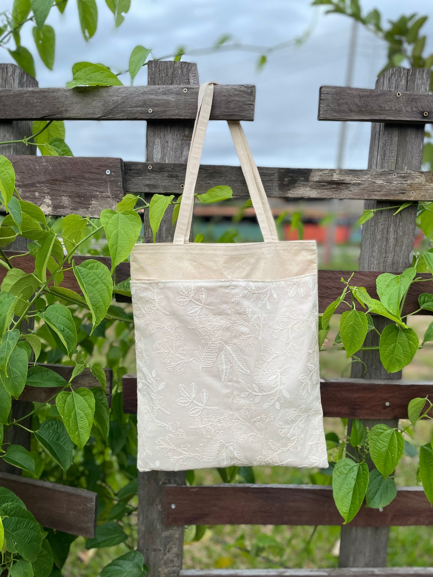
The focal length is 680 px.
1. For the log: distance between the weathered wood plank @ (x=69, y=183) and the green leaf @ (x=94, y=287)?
The estimated distance from the green leaf @ (x=94, y=287) to the weathered wood plank @ (x=69, y=183) is 0.31 metres.
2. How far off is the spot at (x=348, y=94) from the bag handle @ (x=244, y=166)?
The bag handle @ (x=244, y=166) and the spot at (x=348, y=94) sit about 0.25 metres from each other.
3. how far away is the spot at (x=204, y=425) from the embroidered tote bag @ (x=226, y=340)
distance from the embroidered tote bag @ (x=226, y=340) to the spot at (x=204, y=425) is roughly 0.16 metres
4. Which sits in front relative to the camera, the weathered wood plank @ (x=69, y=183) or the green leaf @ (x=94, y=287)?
Of the weathered wood plank @ (x=69, y=183) and the green leaf @ (x=94, y=287), nearest the camera position is the green leaf.
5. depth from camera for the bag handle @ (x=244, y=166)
The bag handle @ (x=244, y=166) appears at a camera distance of 1.28 metres.
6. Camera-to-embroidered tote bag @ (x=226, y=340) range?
The embroidered tote bag @ (x=226, y=340) appears at a camera distance of 1.25 metres.
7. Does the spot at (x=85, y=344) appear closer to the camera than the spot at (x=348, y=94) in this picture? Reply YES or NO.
NO.
